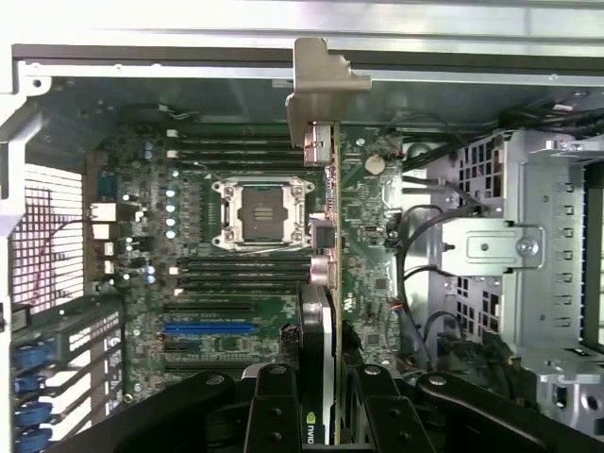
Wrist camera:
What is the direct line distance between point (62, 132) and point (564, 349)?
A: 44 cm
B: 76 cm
A
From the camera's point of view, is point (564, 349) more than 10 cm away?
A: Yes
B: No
A
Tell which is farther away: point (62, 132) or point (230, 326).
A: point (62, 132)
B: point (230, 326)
B
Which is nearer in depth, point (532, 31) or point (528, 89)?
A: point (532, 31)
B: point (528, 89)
B
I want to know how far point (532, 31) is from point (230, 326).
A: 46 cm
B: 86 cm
A
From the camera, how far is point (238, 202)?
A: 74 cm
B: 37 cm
B
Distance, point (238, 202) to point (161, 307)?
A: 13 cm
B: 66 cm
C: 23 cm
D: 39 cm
A
